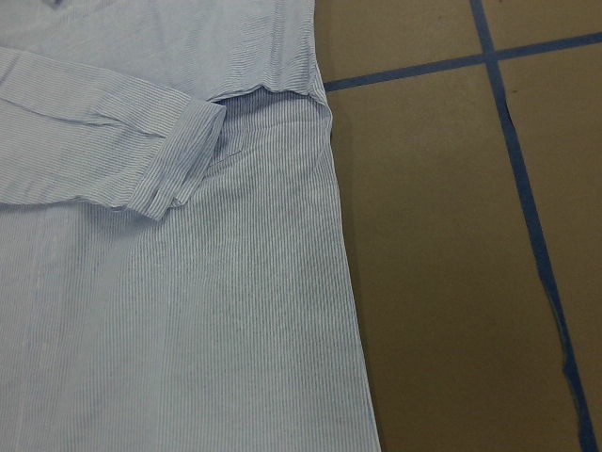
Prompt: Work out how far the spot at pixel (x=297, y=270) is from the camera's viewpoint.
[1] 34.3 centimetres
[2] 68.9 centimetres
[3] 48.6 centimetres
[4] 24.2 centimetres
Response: [1]

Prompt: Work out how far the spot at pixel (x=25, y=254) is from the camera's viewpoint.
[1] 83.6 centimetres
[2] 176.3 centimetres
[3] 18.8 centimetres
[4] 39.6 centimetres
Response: [4]

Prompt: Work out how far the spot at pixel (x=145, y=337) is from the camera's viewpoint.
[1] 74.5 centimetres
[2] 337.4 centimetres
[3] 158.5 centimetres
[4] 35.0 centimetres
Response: [4]

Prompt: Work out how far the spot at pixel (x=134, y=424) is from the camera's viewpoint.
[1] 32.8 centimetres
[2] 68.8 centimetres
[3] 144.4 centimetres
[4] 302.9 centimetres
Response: [1]

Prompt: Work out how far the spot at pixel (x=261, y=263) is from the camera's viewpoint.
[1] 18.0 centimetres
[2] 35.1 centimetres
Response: [2]

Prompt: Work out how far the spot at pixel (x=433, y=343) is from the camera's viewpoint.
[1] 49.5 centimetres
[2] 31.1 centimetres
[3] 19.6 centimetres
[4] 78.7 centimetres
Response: [2]

